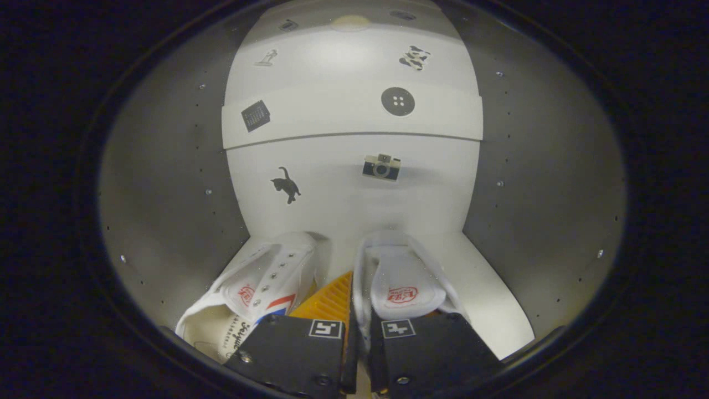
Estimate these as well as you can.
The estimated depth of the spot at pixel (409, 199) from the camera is 9 inches.
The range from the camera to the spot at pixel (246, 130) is 7 inches.
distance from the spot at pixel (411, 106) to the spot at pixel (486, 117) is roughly 4 inches
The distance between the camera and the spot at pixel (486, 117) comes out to 6 inches.
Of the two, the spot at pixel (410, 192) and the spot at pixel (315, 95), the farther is the spot at pixel (410, 192).
